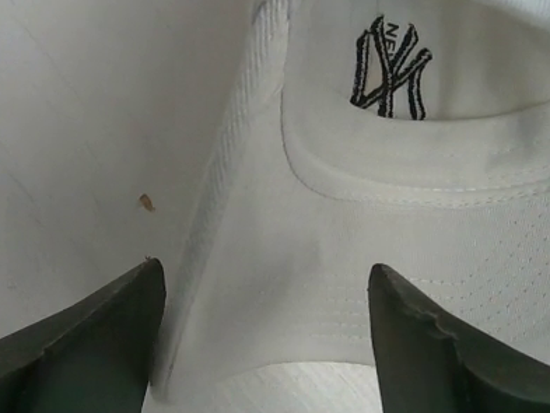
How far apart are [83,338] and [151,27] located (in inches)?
5.82

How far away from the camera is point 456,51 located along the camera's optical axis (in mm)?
182

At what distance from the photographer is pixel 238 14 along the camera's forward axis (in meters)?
0.217

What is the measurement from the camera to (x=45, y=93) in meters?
0.200

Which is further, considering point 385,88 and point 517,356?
point 385,88

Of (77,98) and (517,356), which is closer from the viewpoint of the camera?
(517,356)

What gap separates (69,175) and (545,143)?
0.164 metres

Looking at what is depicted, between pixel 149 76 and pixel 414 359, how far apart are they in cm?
15.4

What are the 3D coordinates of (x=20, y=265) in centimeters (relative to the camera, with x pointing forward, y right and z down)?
(19.4, -9.0, 2.1)

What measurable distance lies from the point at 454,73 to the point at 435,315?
108mm

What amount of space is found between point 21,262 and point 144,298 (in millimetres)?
88

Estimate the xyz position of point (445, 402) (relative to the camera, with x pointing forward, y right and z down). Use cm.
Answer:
(7.6, 2.4, 2.8)

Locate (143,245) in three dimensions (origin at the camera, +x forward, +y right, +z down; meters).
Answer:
(0.204, -0.049, 0.015)

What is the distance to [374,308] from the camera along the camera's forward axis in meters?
0.140

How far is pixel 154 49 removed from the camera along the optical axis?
209 millimetres

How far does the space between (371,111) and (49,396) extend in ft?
0.448

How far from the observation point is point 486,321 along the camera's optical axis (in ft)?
0.640

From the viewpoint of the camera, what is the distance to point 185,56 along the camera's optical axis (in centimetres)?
21.2

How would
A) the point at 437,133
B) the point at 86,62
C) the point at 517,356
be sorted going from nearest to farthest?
the point at 517,356 < the point at 437,133 < the point at 86,62

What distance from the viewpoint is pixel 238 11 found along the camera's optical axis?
217mm

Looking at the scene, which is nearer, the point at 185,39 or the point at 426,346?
the point at 426,346

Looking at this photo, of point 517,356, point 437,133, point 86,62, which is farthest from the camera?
point 86,62

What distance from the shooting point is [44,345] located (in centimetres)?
8.9
